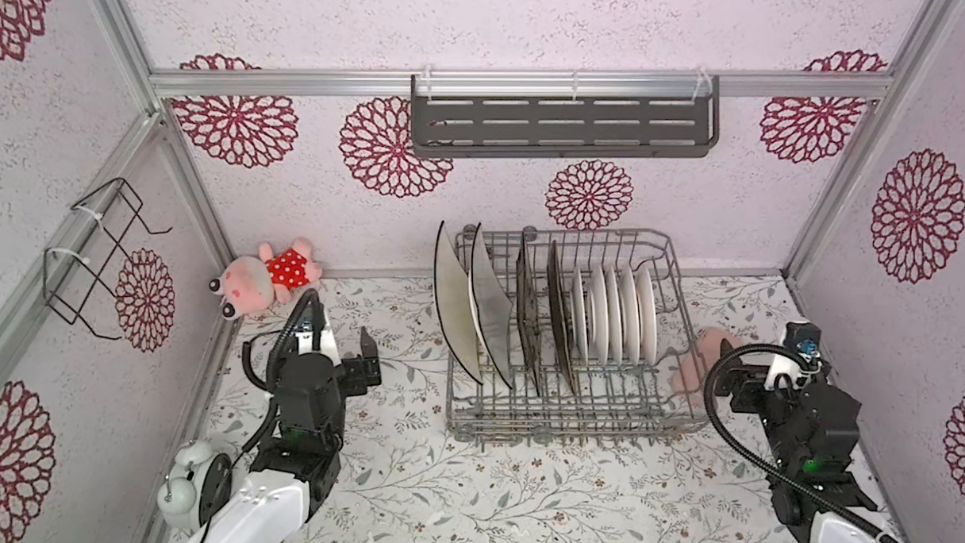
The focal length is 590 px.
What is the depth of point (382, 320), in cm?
115.8
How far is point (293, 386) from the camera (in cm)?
62.9
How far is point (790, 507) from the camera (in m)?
0.632
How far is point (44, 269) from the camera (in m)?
0.720
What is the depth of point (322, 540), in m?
0.885
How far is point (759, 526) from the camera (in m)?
0.897
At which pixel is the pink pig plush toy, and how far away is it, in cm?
(248, 286), 112.1 cm
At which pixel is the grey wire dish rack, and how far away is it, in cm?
(543, 348), 109.7 cm
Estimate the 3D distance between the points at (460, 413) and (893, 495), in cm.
73.3
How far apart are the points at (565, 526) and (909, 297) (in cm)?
66.6
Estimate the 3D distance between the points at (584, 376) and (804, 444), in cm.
46.6
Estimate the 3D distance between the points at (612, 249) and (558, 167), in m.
0.225
